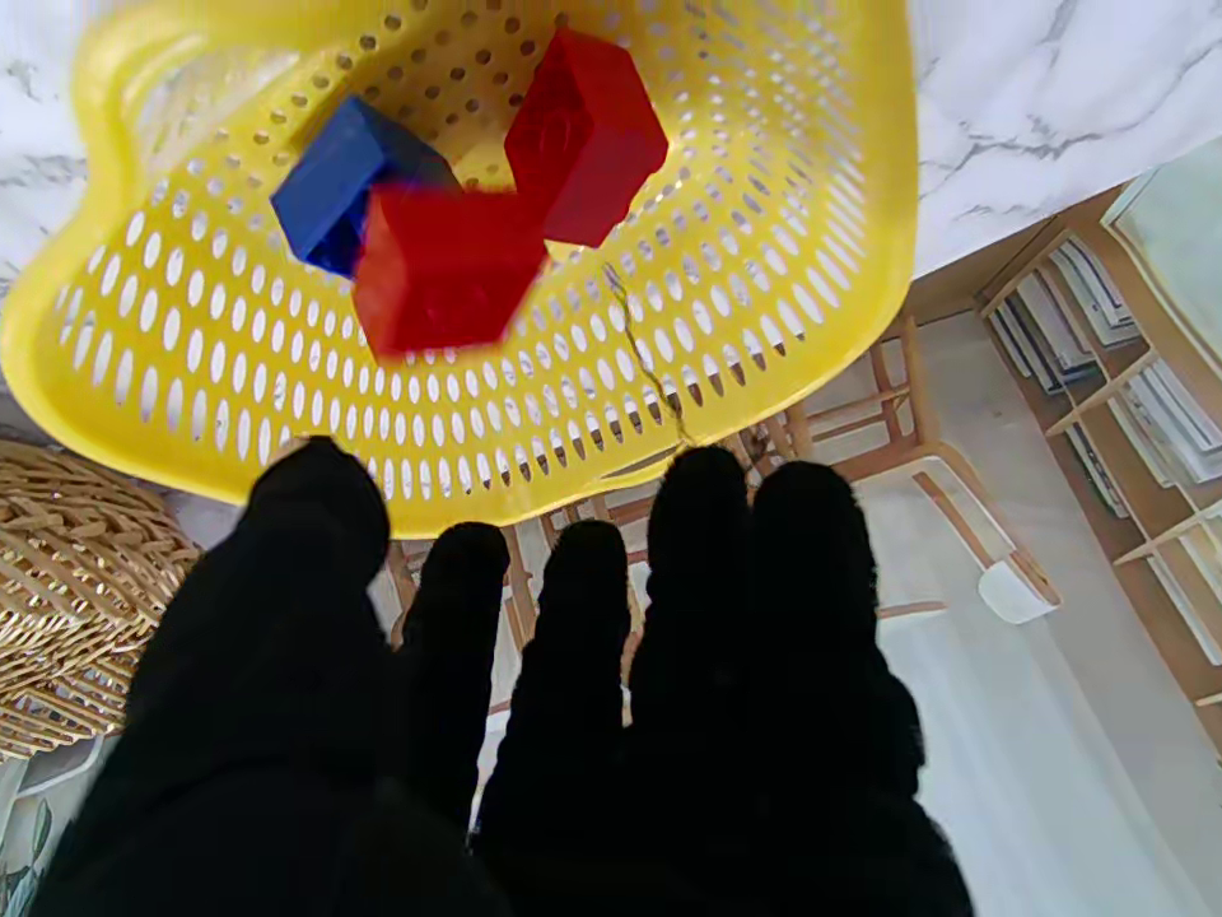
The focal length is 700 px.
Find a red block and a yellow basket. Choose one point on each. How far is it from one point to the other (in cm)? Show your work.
Red block: pixel (586, 144), depth: about 14.3 cm
Yellow basket: pixel (183, 352), depth: about 16.3 cm
Gap across the image: about 10.1 cm
Depth gap = 16.3 - 14.3 = 2.0 cm
Total distance = sqrt(gap across the image^2 + depth gap^2) = sqrt(10.1^2 + 2.0^2) = 10.3 cm
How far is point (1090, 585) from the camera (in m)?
0.545
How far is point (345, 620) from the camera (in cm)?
7.2
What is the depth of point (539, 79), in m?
0.154
